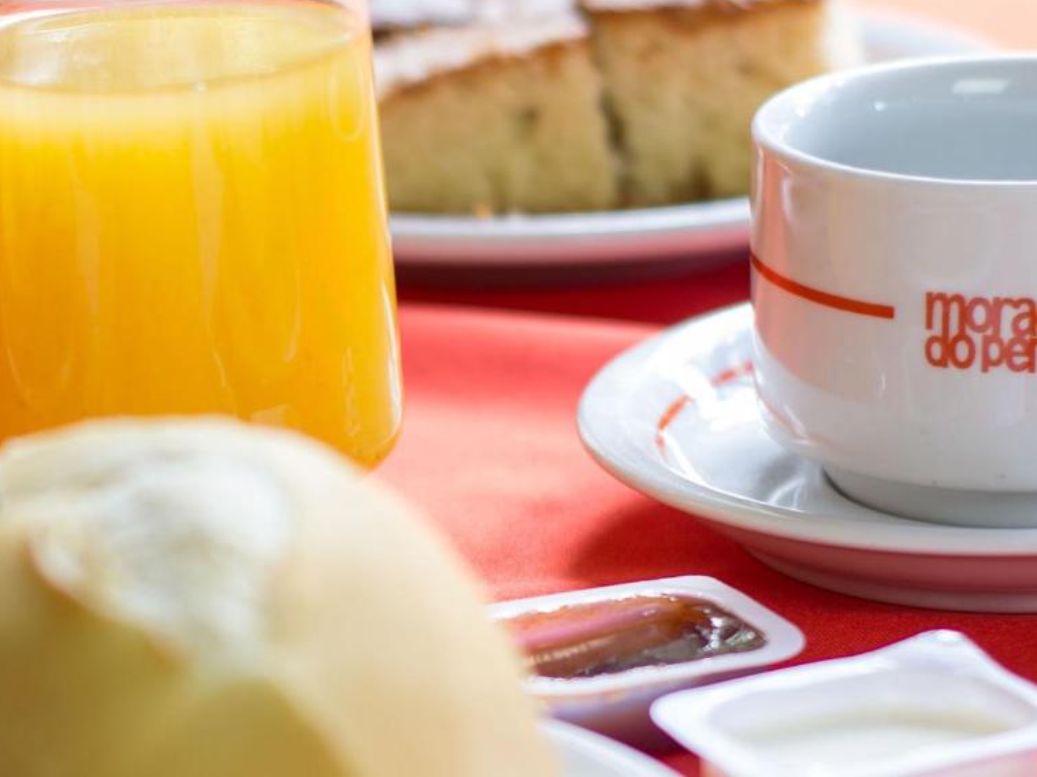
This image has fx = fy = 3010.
Prompt: camera to the white plate at (649, 223) distance pls
Response: 61.8 cm

